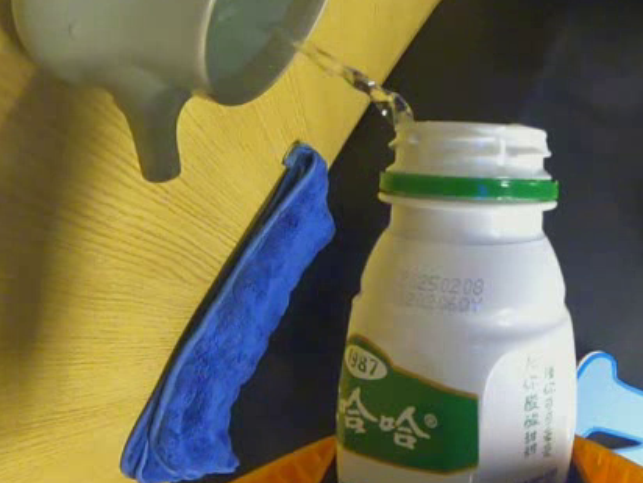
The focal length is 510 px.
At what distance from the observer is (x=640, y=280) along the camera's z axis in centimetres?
45.5

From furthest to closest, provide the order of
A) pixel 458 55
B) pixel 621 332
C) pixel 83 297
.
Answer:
pixel 458 55 > pixel 621 332 > pixel 83 297

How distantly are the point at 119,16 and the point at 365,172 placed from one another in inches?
18.71

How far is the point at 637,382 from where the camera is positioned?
1.416 feet

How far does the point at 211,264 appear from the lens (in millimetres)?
325

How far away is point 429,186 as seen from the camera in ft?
0.304

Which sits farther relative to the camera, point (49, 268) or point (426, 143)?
point (49, 268)

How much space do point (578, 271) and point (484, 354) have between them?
447mm

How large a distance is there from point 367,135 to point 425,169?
0.476 meters

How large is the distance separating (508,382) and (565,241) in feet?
1.472

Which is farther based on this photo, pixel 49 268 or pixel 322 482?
pixel 49 268

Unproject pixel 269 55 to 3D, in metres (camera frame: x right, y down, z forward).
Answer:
(-0.015, -0.051, 0.115)

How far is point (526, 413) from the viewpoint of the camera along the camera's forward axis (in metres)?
0.088

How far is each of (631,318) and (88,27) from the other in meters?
0.539

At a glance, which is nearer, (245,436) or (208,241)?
(208,241)

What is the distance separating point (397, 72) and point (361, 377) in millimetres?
543

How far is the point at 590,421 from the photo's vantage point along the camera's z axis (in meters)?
0.429

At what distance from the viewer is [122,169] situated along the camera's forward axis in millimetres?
186

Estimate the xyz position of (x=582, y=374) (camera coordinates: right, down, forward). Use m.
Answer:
(0.258, 0.158, 0.440)

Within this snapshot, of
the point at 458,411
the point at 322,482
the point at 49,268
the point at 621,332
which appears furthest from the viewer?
the point at 621,332

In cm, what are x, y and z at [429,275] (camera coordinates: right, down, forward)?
(2.1, 0.8, 9.4)

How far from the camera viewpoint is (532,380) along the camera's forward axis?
89 mm

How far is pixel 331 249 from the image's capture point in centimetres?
52.5
